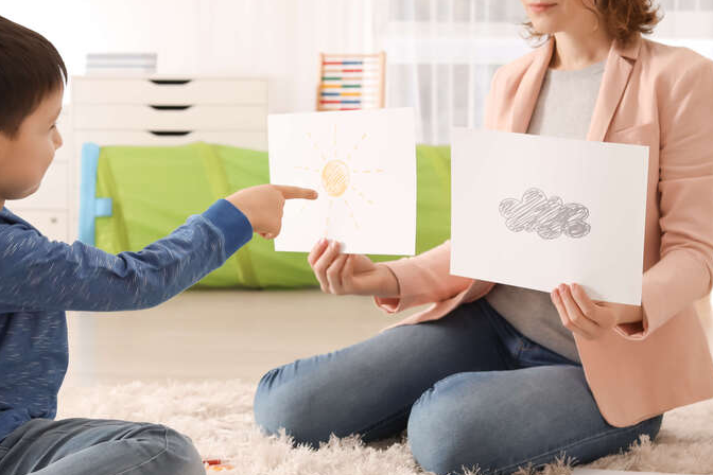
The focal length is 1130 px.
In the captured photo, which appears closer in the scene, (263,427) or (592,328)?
(592,328)

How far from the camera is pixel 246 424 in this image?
174 cm

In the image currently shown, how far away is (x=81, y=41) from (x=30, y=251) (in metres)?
3.60

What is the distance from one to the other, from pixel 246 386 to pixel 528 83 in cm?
76

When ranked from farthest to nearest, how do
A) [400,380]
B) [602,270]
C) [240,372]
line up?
[240,372] > [400,380] > [602,270]

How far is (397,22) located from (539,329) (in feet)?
10.1

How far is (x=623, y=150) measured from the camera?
1.30m

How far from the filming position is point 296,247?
5.14 ft

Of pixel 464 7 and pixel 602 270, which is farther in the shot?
pixel 464 7

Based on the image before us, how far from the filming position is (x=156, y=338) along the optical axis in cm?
256

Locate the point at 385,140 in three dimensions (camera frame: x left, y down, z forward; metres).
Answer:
(-0.04, -0.13, 1.49)

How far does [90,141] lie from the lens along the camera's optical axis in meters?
4.09

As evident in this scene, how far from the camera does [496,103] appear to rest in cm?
169

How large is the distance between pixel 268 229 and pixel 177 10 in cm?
341

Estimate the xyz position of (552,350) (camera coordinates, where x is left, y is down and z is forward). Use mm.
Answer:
(-273, 158, 1588)

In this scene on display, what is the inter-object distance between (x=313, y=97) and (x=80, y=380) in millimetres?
2586

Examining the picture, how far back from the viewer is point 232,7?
4.50 metres

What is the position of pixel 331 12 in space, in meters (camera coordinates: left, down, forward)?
(0.10, -0.90, 4.50)

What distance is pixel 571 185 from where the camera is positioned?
134cm

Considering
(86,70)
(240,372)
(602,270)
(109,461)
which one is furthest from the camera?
(86,70)

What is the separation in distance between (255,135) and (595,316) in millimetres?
2884

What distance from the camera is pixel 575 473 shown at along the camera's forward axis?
4.86 ft

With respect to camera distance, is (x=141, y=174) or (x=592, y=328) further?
(x=141, y=174)
